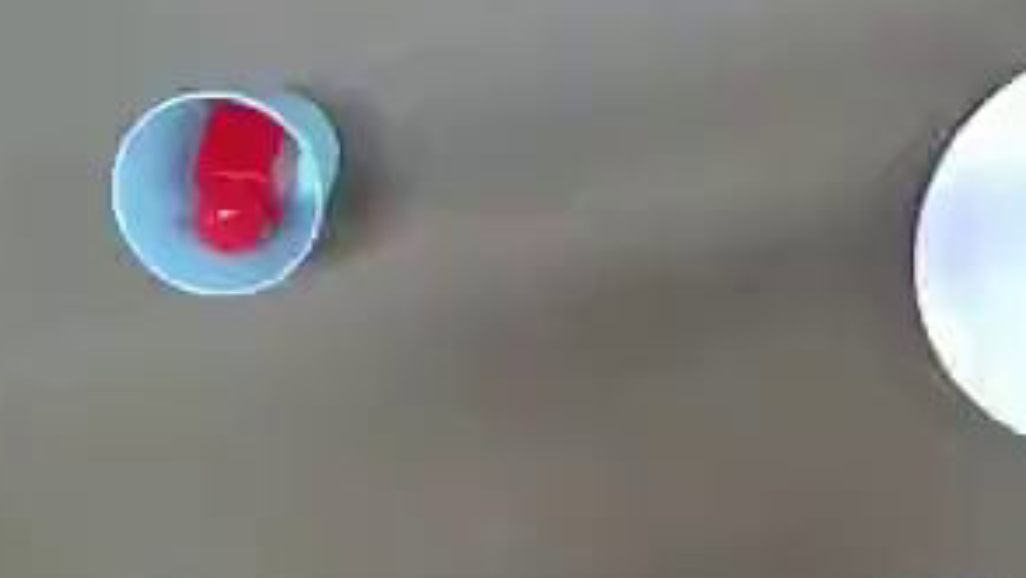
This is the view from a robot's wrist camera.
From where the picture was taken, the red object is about 52.7 centimetres away.
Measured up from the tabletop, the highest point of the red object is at 5.3 centimetres.
